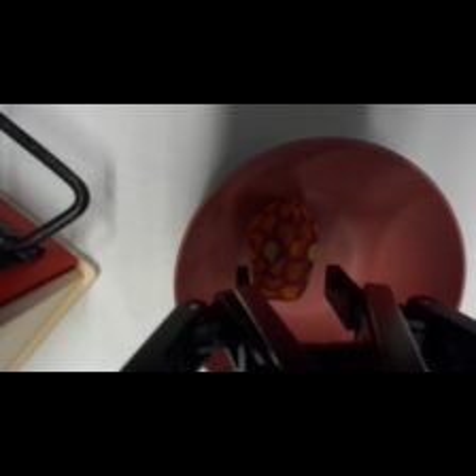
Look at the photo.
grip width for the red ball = 3.9 cm
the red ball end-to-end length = 6.2 cm
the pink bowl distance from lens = 17.9 cm
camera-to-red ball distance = 15.2 cm
